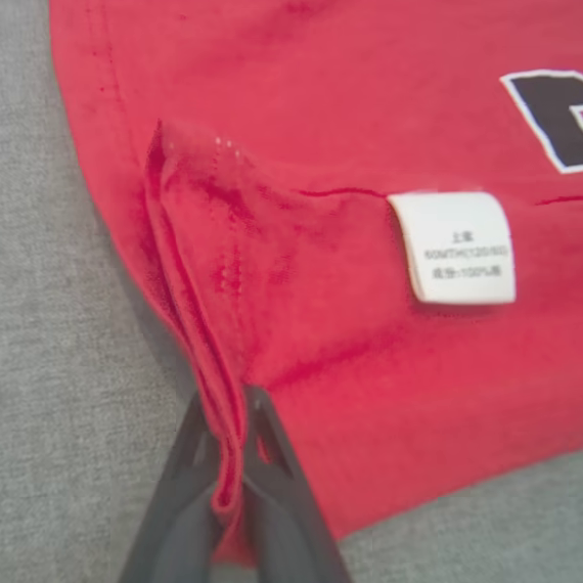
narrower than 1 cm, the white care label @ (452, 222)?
No.
